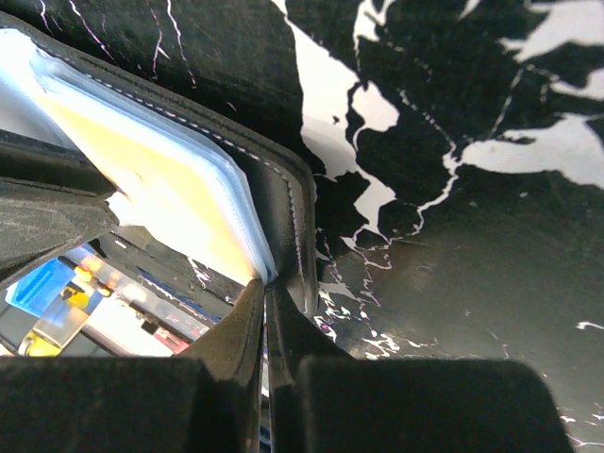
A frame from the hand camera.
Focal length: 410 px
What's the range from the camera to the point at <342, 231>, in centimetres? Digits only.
9.9
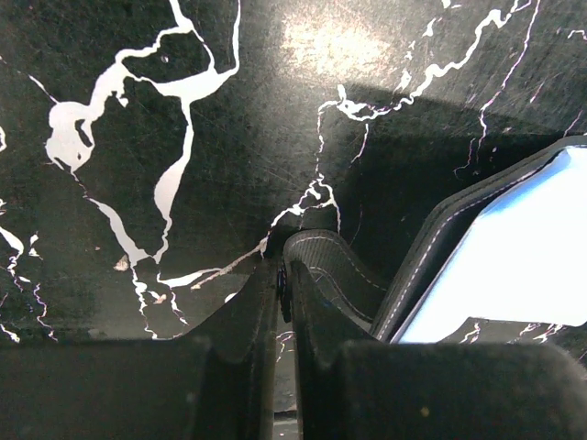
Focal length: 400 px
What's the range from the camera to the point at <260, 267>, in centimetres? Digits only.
13.6
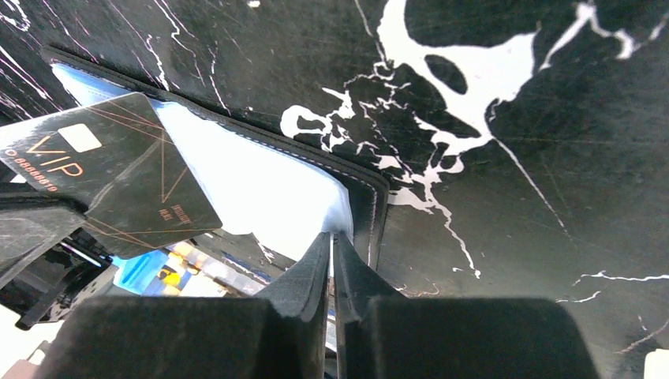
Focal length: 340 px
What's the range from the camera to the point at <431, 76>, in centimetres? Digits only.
6.5
